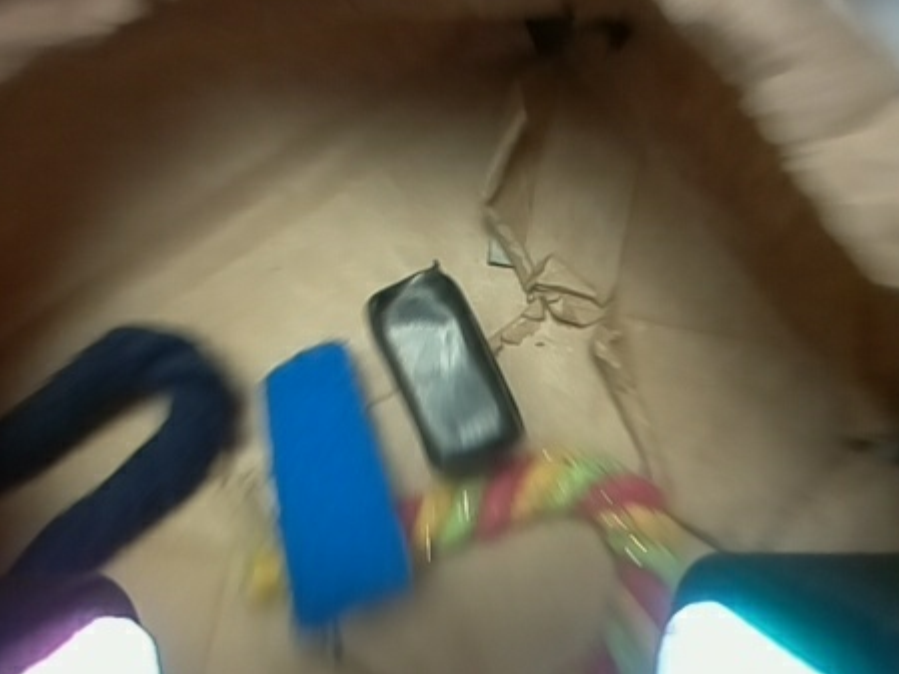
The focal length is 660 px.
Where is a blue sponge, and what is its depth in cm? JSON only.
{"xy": [335, 479], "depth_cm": 16.1}
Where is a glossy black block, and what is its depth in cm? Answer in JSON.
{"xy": [447, 363], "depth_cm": 15.6}
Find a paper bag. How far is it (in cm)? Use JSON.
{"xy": [733, 81], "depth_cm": 9.6}
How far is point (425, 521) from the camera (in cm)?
17.6
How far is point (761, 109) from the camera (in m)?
0.095
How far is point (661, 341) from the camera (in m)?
0.184
